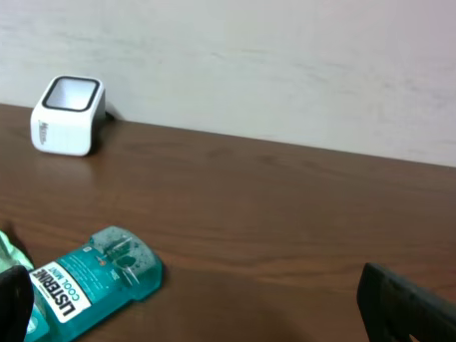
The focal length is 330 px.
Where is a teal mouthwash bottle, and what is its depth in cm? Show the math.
Position in the image: (108, 274)
Edges: (56, 259), (99, 321)
Size in the image = sqrt((99 - 56)^2 + (321 - 259)^2) = 75 px
Real size ≈ 6.3 cm
Distance = focal length * real size / size in the image = 330 * 6.3 / 75 = 27.7 cm
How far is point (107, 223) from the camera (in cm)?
36.5
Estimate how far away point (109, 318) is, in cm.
26.6
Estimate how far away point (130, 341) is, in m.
0.25
